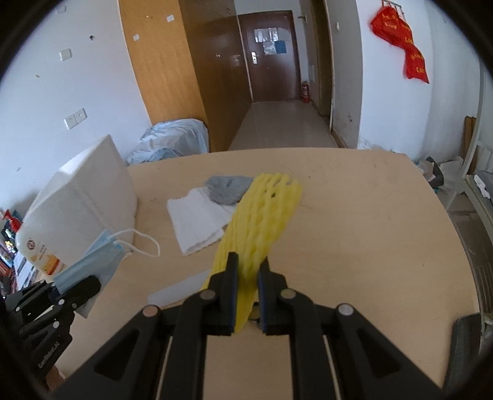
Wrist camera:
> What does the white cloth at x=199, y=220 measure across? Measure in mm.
93 millimeters
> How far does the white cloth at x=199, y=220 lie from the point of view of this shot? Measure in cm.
28.5 centimeters
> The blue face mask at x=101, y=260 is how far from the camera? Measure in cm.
13.2 centimeters
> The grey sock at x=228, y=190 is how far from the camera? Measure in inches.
12.6 inches
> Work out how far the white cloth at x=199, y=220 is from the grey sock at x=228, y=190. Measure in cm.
7.2 centimeters
